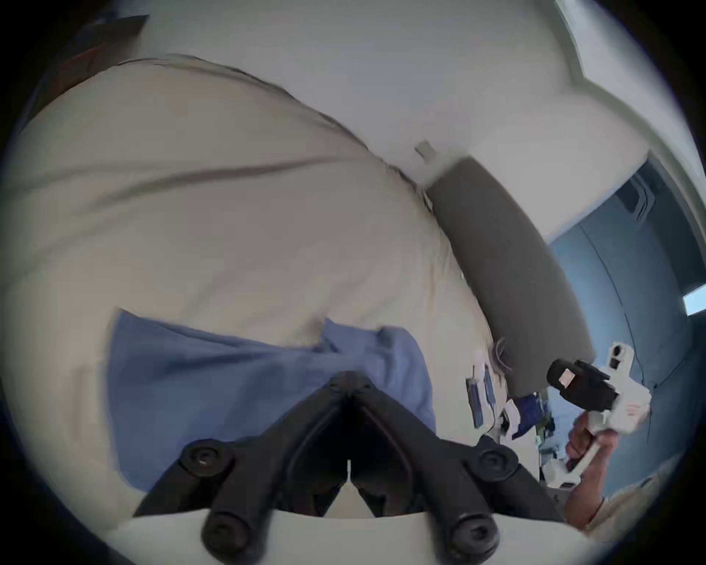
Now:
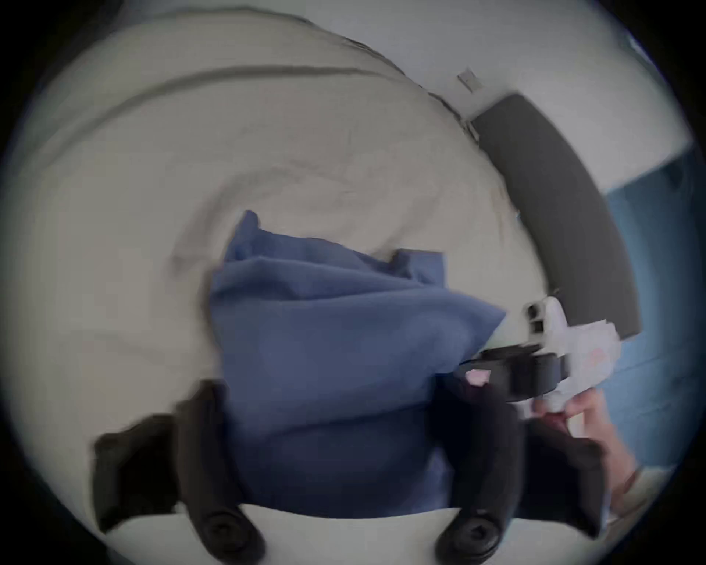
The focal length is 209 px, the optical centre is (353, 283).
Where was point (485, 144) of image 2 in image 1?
[438, 209]
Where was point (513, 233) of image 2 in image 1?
[447, 293]
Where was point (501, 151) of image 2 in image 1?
[451, 216]
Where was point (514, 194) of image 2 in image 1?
[461, 255]
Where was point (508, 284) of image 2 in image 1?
[429, 338]
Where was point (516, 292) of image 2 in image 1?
[441, 344]
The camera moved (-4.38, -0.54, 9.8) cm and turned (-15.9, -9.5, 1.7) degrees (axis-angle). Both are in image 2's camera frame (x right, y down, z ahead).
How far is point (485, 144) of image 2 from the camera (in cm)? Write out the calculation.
In image 1: (438, 209)
Lens distortion: too large to triangulate
Depth by eye: about 91.9 cm
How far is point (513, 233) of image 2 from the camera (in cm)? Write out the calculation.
In image 1: (447, 293)
Lens distortion: too large to triangulate
Depth by eye: about 47.9 cm
